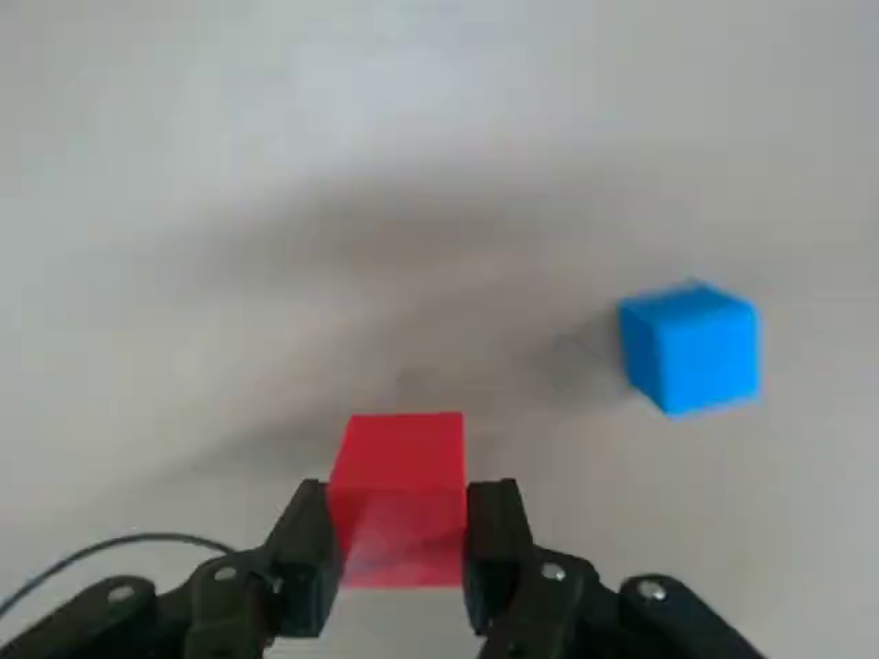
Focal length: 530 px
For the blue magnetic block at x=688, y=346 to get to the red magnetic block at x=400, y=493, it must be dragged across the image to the left.
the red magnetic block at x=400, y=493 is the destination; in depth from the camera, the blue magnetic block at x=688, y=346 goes closer
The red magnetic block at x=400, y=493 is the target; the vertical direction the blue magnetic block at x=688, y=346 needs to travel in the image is down.
